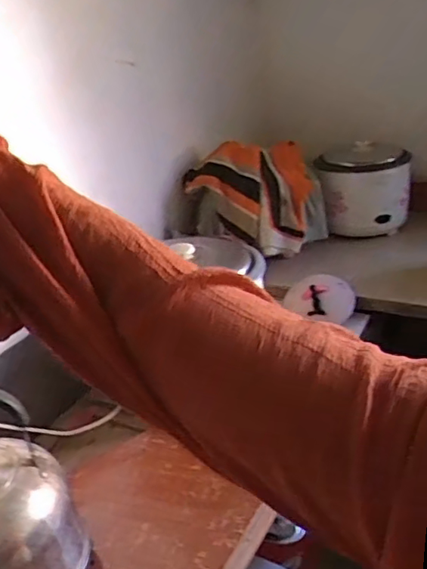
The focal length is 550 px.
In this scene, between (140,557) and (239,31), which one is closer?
(140,557)

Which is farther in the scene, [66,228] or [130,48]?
[130,48]

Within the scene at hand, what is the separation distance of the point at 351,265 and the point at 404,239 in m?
0.225

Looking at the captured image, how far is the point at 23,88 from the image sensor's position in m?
1.224

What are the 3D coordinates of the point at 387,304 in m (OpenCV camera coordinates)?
(0.397, 0.047, 1.262)

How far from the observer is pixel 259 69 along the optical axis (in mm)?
1228

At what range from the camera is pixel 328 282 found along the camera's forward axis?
1303mm

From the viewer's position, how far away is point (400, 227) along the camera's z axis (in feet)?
5.291

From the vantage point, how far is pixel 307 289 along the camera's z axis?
1.279 m

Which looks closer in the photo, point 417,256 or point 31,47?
point 31,47

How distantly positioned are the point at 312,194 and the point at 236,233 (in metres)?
0.221

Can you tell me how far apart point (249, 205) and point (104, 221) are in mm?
1142

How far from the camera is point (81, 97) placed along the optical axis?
48.89 inches

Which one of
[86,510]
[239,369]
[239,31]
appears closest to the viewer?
[239,369]

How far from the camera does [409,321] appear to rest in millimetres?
1265

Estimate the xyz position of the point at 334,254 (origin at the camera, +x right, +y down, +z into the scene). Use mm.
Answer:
(327, -81, 1498)

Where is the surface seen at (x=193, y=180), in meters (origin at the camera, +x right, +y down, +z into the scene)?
(-0.050, -0.265, 1.425)

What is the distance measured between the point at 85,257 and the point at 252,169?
1.183m

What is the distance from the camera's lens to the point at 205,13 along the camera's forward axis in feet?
3.071

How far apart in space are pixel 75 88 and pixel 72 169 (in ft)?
1.067

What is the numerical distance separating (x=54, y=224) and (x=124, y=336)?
68mm

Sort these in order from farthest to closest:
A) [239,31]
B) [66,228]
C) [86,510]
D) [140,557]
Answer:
[239,31]
[86,510]
[140,557]
[66,228]

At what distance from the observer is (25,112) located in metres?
1.300
